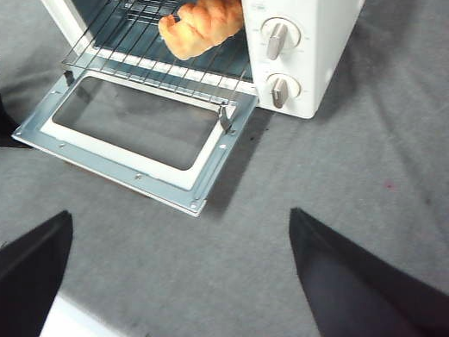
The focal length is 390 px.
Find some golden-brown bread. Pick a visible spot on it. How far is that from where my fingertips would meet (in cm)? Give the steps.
Where the fingertips would meet: pixel (183, 222), depth ≈ 12.3 cm
Golden-brown bread: pixel (210, 20), depth ≈ 44.8 cm
Forward = object depth - fingertip depth = 44.8 - 12.3 = 32.5 cm
Right of the fingertips ≈ 3.4 cm
Down from the fingertips ≈ -15.5 cm
Distance = √(forward² + right² + down²) = √(32.5² + 3.4² + (-15.5)²) = 36.2 cm
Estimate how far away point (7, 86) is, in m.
0.656
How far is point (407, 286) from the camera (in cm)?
7.7
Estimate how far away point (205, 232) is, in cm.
42.9
